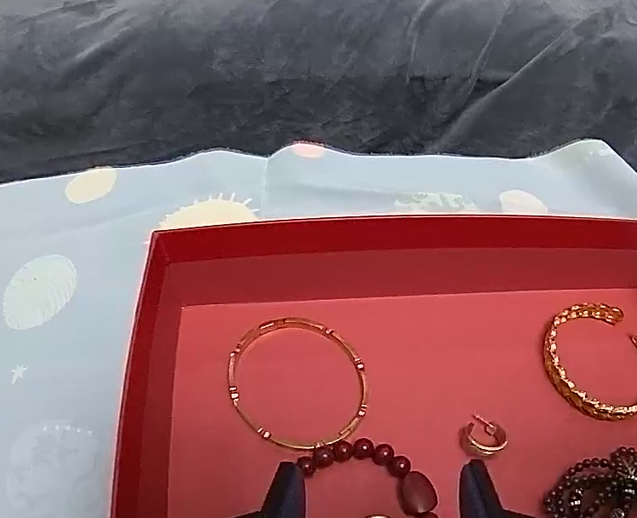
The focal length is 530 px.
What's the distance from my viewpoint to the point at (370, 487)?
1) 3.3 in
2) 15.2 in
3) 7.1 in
3

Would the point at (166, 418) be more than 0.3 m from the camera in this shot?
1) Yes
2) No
2

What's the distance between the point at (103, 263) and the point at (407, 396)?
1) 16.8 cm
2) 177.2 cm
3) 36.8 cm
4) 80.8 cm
1

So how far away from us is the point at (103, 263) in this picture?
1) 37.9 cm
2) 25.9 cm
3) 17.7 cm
2

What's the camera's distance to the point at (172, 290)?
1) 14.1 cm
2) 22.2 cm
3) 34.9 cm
2

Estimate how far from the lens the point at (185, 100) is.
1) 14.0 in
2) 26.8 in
2

